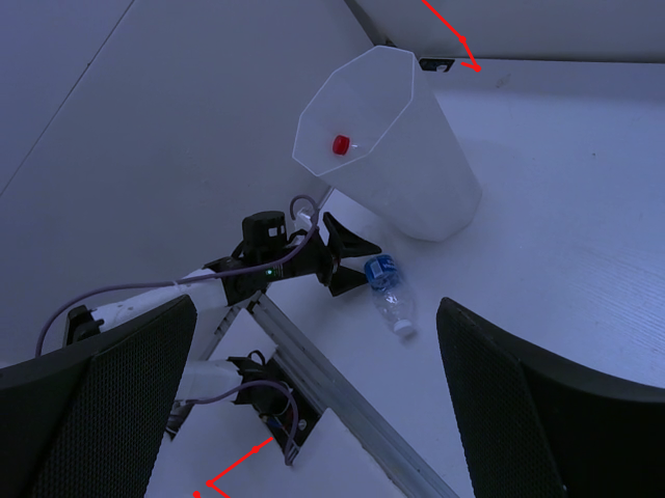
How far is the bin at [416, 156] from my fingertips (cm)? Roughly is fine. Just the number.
45

